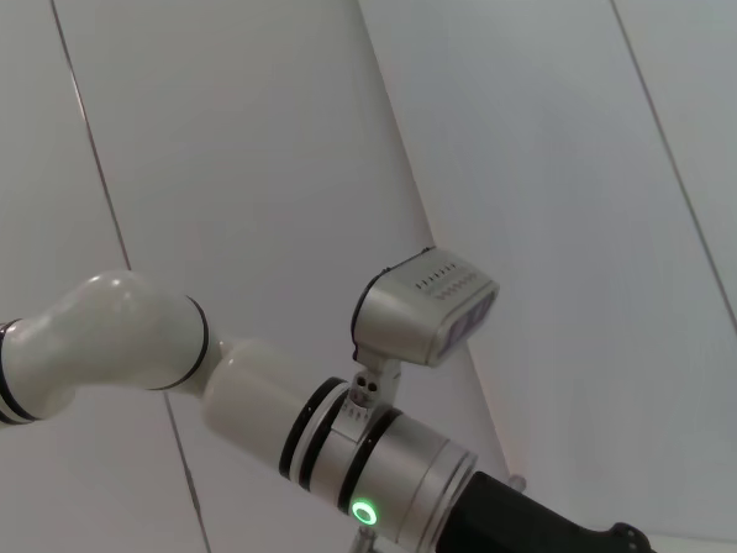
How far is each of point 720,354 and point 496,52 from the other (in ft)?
1.23

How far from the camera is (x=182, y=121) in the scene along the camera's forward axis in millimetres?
885

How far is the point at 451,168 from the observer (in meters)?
0.89

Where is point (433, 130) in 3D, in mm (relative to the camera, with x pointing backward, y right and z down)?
(-902, 79, -177)

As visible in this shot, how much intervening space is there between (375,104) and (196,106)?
0.739ft

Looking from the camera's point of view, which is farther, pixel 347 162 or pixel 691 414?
pixel 347 162

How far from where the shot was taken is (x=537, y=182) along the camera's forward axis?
77.0cm

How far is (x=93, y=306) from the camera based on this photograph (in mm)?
401

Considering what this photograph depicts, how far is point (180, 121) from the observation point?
34.81 inches

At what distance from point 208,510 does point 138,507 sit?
0.07 metres

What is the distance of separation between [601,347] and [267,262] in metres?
0.40

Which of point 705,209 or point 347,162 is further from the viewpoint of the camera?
point 347,162

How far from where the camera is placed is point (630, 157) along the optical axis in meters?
0.67

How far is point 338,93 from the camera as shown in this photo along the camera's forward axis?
0.95 metres

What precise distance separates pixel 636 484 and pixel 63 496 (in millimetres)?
588

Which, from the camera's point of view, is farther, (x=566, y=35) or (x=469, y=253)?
(x=469, y=253)

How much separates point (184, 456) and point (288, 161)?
1.208 ft

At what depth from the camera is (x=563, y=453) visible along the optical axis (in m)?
0.82

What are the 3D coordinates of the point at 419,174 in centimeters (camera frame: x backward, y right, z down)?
(-94.7, 6.4, -12.9)

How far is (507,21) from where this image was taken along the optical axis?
76.1cm

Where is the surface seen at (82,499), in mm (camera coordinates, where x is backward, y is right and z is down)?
(-804, -304, 237)
